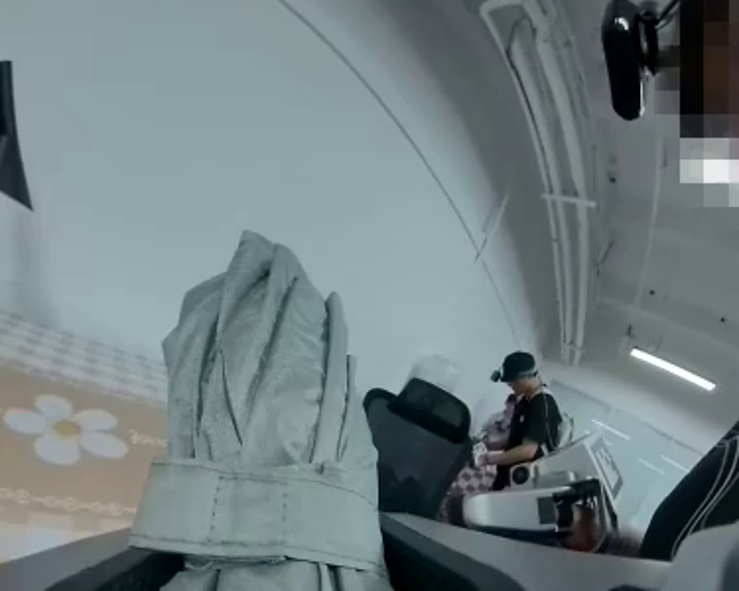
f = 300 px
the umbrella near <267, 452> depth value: 8.0 cm.
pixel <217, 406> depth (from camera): 8.3 cm.
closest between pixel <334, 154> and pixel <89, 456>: Pixel <89, 456>.
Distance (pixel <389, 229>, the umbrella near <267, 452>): 146.9 cm.
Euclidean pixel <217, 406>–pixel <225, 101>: 110.3 cm.
